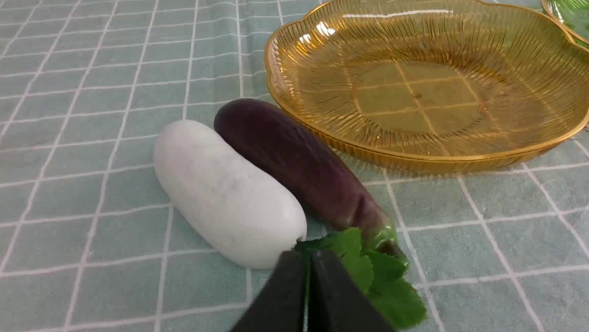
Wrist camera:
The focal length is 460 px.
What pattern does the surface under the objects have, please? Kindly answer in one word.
Grid
Need depth of the point at (291, 112) from the camera.
Roughly 31.1 centimeters.
Distance from the point at (361, 236) to the point at (438, 116)?
Roughly 16.2 centimeters.
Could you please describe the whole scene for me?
A white, rounded vegetable-like item and a long dark purple one with a green end lie side by side on a grey-green surface with a pattern of pale lines. Behind them is a shiny, translucent amber basket that looks empty, with part of another object at the top right corner. Some green leaves are next to the dark gripper at the bottom of the photo.
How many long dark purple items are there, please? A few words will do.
Just one
Out of the point at (438, 116) and the point at (242, 187), which one is the farther away?
The point at (438, 116).
Give me the direct distance from the point at (242, 187) to the point at (226, 195).
Roughly 0.9 centimeters.
